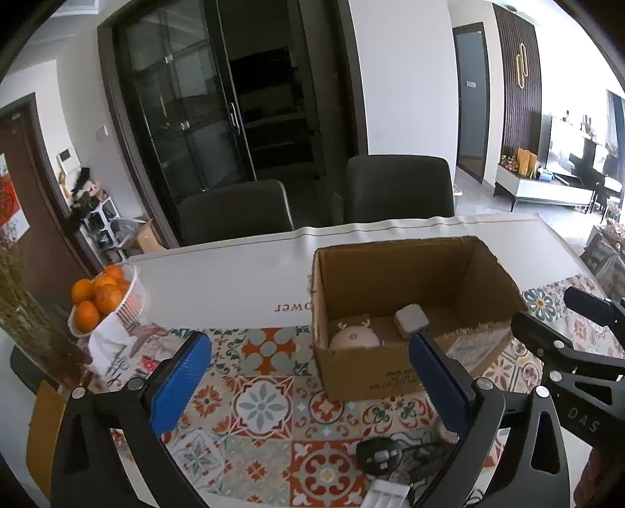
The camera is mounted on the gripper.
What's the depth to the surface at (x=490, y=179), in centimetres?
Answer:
About 212.6 centimetres from the camera.
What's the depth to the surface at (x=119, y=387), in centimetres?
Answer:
About 26.7 centimetres from the camera.
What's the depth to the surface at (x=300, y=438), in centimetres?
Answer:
About 26.0 centimetres from the camera.
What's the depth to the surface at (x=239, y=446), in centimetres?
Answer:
About 25.5 centimetres from the camera.
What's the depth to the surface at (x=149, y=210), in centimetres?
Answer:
About 147.8 centimetres from the camera.
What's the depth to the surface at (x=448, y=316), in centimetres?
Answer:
About 35.0 centimetres from the camera.
